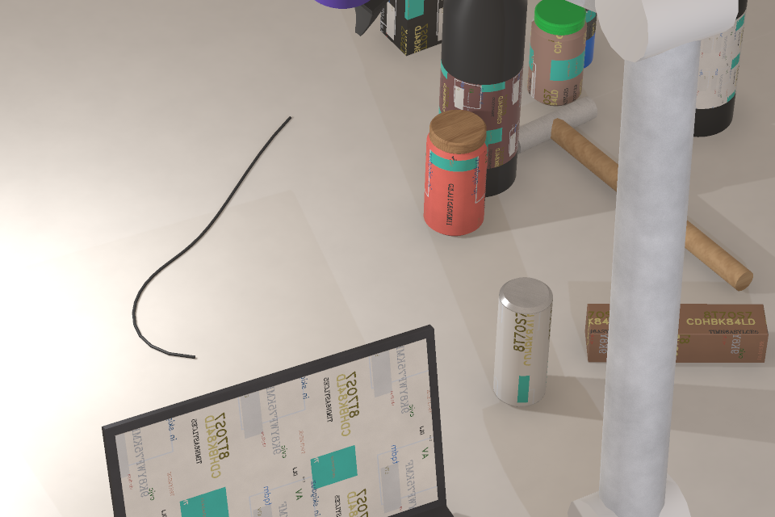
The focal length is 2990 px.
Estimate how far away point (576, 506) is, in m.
2.693
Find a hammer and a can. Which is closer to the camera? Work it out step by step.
Hammer: pixel (606, 171), depth: about 325.1 cm
Can: pixel (522, 341), depth: about 293.8 cm
Depths: 293.8 < 325.1
Answer: can
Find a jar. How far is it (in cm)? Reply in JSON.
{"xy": [557, 52], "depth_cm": 331.4}
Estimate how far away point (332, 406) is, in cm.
276.7
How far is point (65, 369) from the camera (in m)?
3.028
